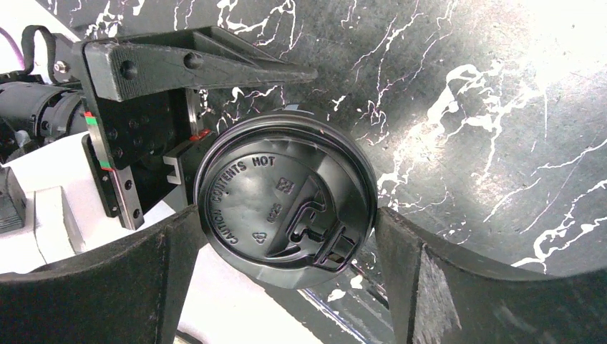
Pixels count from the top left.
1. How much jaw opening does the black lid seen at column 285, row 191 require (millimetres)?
Close to 80 millimetres.
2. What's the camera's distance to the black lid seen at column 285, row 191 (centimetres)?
Looks like 13.7 centimetres.
